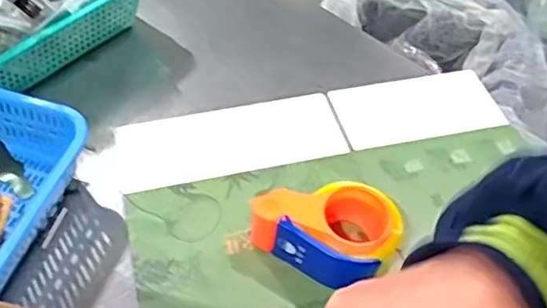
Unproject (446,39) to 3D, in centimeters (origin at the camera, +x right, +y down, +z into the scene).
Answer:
(37.5, -24.8, 139.5)

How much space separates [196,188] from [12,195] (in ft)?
0.77

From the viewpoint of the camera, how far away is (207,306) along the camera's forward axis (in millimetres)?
703

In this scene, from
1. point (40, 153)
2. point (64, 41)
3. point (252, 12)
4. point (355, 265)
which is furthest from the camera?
point (252, 12)

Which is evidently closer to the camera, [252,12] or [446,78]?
[446,78]

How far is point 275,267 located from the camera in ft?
2.41

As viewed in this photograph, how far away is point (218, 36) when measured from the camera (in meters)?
0.99

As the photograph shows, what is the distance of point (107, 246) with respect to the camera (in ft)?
2.46

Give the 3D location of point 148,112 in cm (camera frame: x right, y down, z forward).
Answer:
(-17.9, -6.0, 89.2)

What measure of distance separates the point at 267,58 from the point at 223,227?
316mm

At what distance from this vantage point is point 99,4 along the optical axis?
908 millimetres

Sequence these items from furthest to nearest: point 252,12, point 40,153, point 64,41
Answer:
point 252,12 > point 64,41 > point 40,153

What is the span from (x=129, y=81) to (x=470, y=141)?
1.618ft

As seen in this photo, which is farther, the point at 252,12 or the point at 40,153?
the point at 252,12

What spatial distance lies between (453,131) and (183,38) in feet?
1.42

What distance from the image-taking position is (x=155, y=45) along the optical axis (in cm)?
98.3

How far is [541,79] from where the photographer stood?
1313mm

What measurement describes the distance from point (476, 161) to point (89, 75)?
0.57m

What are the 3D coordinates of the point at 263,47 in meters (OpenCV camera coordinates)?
(-0.017, -0.167, 0.990)

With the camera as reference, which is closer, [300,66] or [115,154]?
[115,154]

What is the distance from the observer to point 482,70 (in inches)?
54.11

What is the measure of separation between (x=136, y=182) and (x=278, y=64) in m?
0.30

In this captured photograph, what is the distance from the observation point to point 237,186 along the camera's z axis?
0.81 meters
